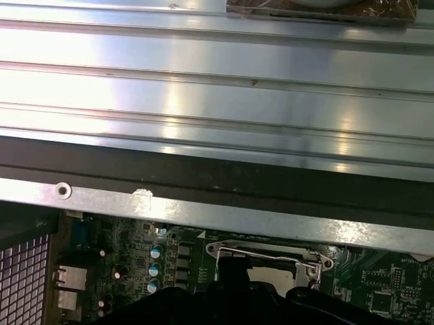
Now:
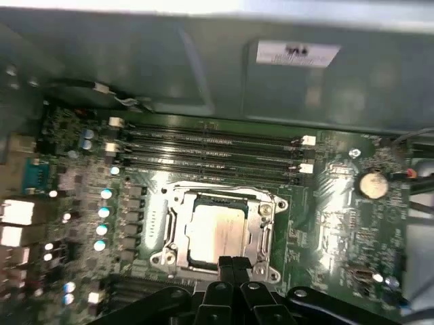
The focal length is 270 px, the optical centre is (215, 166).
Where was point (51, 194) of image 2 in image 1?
[99, 254]
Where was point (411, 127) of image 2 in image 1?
out of view
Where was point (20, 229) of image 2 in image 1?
[75, 293]
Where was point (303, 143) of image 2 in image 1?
hidden
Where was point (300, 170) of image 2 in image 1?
hidden
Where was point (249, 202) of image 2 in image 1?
[297, 263]
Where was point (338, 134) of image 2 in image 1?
hidden
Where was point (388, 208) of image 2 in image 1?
out of view
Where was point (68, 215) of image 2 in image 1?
[117, 274]
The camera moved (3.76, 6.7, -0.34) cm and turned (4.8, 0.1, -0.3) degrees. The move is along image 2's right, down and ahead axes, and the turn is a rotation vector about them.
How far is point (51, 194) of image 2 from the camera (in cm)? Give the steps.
In image 1: (99, 254)
Lens distortion: small
With the camera's turn undone = (99, 254) rotated by (-4.8, -0.1, 0.3) degrees = (94, 279)
Shift in y = 279 - 194 = 85 px
Pixels from centre = 279 - 166 = 113 px
Depth = (focal length × move down - pixels from centre × move ahead) / shift = (270 × 6.7 - 113 × (-0.34)) / 85 = (1809 - (-38.42)) / 85 = 1847.42 / 85 = 21.7 cm
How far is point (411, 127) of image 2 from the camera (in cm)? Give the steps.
In image 1: out of view, so can't triangulate
Depth ≈ 18.9 cm
